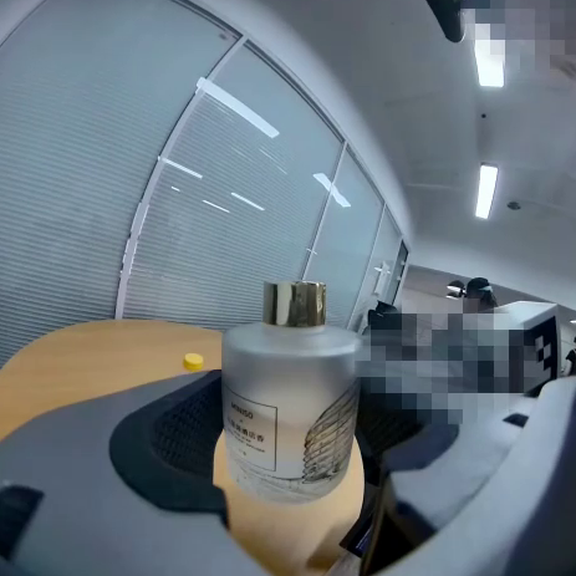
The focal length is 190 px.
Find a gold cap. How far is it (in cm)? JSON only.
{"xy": [289, 302], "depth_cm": 7.2}
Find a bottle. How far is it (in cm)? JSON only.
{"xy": [289, 382], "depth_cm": 5.9}
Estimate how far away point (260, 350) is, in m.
0.063
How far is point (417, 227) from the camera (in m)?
3.603
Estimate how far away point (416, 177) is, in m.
2.875
